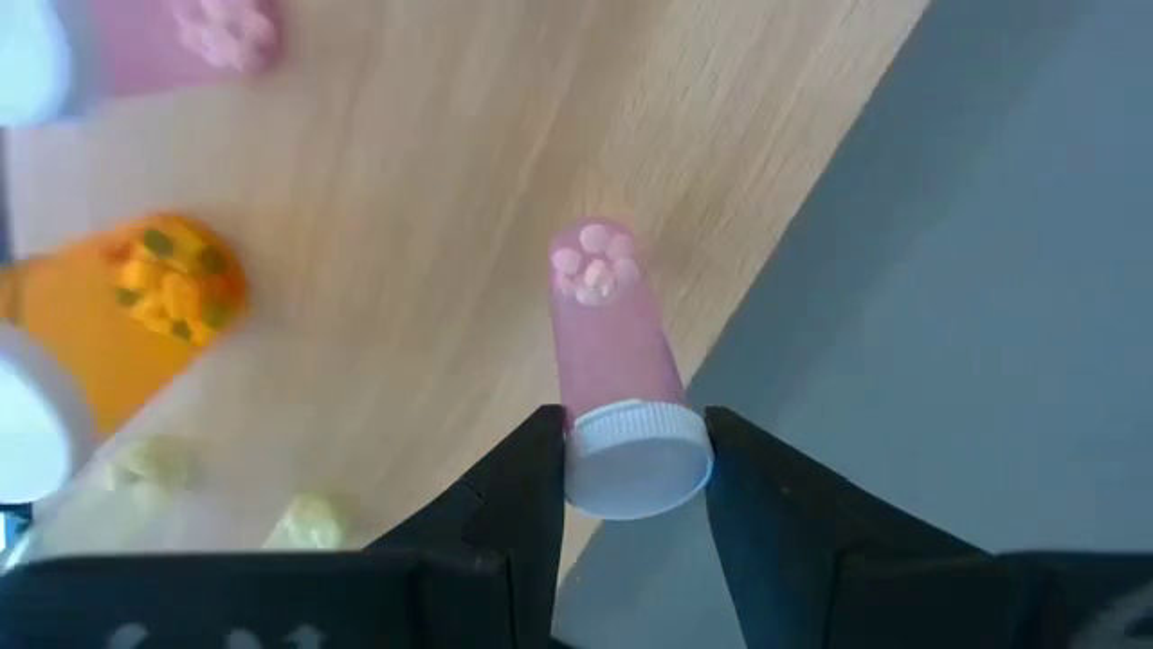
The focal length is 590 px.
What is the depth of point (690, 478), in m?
0.099
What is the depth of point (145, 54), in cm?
10.1
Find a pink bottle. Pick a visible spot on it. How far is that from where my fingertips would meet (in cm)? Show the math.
Where the fingertips would meet: pixel (635, 431), depth ≈ 11.0 cm
Pink bottle: pixel (638, 466), depth ≈ 9.6 cm
Forward = object depth − fingertip depth = 9.6 − 11.0 = -1.4 cm
Right of the fingertips ≈ -0.1 cm
Down from the fingertips ≈ 0.3 cm
Distance = √(forward² + right² + down²) = √((-1.4)² + (-0.1)² + 0.3²) = 1.4 cm
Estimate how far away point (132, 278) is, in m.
0.140
